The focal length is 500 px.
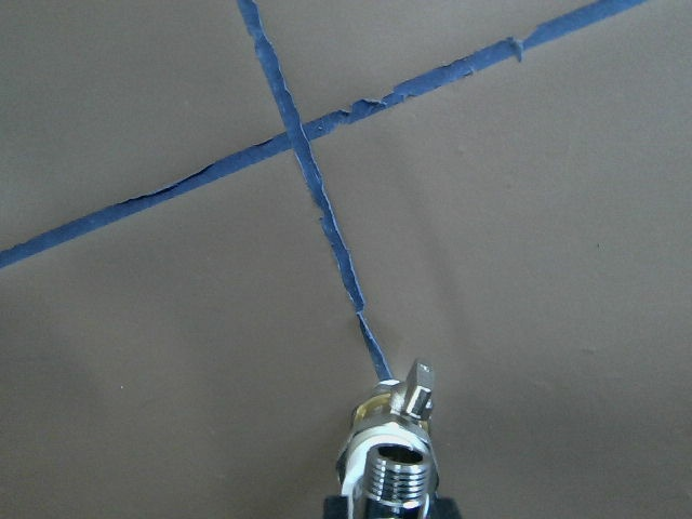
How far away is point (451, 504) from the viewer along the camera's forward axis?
15.8 centimetres

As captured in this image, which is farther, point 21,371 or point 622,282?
point 21,371

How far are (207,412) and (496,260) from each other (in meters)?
0.191

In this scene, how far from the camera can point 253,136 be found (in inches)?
11.22

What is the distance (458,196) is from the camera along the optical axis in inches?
10.70

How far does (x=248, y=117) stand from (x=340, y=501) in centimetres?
21.0

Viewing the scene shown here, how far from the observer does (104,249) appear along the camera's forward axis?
302 mm

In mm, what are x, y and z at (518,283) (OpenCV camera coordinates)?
(92, 14, 270)

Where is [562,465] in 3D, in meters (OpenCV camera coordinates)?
(0.118, 0.114, 0.273)

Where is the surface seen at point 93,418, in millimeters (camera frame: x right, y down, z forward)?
(-158, 100, 310)

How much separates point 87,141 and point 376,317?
0.202 metres

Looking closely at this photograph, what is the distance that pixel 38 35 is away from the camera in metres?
0.300

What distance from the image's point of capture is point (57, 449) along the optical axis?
0.314 meters

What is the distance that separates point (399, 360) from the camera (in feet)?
0.924

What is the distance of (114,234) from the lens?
300 millimetres

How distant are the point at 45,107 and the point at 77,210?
0.213 feet

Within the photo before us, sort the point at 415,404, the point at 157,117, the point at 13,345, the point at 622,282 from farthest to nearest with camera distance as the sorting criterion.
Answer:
the point at 13,345 > the point at 157,117 > the point at 622,282 > the point at 415,404

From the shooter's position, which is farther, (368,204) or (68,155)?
(68,155)

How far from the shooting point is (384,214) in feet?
0.912

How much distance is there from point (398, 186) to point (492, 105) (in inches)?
2.57

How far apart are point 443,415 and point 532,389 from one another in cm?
5.0

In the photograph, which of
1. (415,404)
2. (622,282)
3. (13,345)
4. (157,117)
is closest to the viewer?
(415,404)

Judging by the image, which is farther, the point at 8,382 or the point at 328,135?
the point at 8,382
